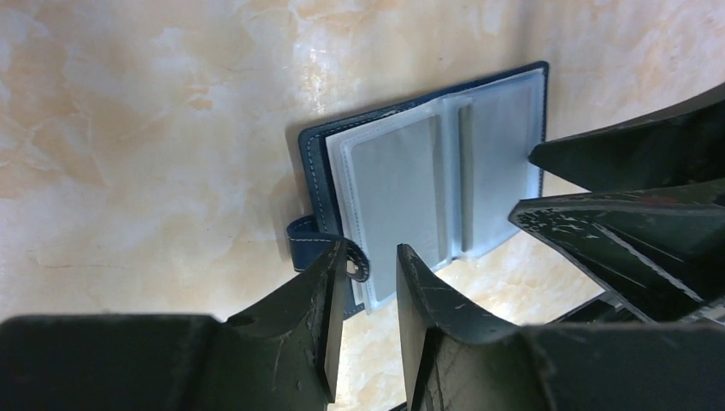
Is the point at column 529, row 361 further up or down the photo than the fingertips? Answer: down
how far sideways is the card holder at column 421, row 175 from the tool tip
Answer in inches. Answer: 1.0 inches to the right
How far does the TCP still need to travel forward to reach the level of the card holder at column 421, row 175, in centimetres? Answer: 5.0 centimetres
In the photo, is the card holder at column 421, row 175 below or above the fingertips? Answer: above
